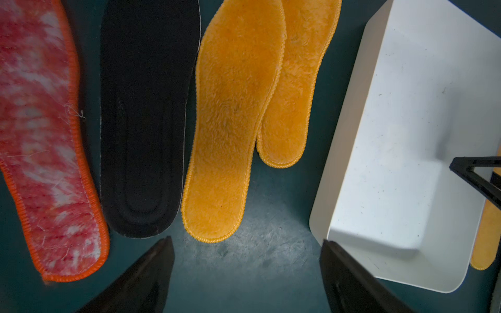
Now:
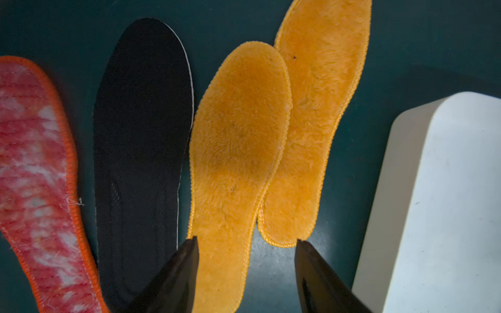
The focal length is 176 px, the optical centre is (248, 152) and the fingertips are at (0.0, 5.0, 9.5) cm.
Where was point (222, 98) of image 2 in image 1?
[227, 25]
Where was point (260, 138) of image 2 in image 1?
[260, 62]
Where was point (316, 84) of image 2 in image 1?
[304, 25]
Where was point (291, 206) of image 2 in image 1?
[285, 128]
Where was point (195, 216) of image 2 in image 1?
[200, 133]
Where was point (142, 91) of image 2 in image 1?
[152, 9]
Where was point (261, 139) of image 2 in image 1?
[262, 62]
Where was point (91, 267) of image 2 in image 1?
[89, 185]
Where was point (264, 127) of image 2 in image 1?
[263, 52]
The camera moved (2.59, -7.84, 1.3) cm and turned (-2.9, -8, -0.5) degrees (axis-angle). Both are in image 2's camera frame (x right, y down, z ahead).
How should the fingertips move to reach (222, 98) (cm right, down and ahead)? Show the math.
In image 1: (227, 25)
Lens distortion: small
Without the rotation = (227, 25) rotated by (2.9, 8, 0.5) degrees = (253, 12)
Disparity in y = 12 - 98 = -86 px
Pixels from centre = 12 - 152 = -140 px
Depth = (focal length * move down - pixels from centre * move ahead) / disparity = (176 * (-7.84) - (-140) * 1.3) / (-86) = (-1379.84 - (-182)) / (-86) = -1197.84 / (-86) = 13.9 cm
Right of the camera: about -2.1 cm
Down from the camera: about -4.0 cm
From the fingertips = (right, down, depth) - fingertips = (-2.1, -4.0, 13.9) - (0.0, 5.0, 9.5) = (-2.1, -9.0, 4.4) cm
Between the fingers? no
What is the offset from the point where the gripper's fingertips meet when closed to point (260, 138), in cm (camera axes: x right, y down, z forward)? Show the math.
In image 1: (260, 62)
Lens distortion: small
Without the rotation = (260, 62) rotated by (2.9, 8, 0.5) degrees = (287, 49)
Disparity in y = 49 - 138 = -89 px
Pixels from centre = 49 - 152 = -103 px
Depth = (focal length * move down - pixels from centre * move ahead) / disparity = (176 * (-7.84) - (-103) * 1.3) / (-89) = (-1379.84 - (-133.9)) / (-89) = -1245.94 / (-89) = 14.0 cm
Right of the camera = (x - centre x) * depth / focal length = (260 - 248) * 14.0 / 176 = 1.0 cm
Down from the camera = (y - centre y) * depth / focal length = (138 - 152) * 14.0 / 176 = -1.1 cm
From the fingertips = (right, down, depth) - fingertips = (1.0, -1.1, 14.0) - (0.0, 5.0, 9.5) = (1.0, -6.1, 4.5) cm
Between the fingers? no
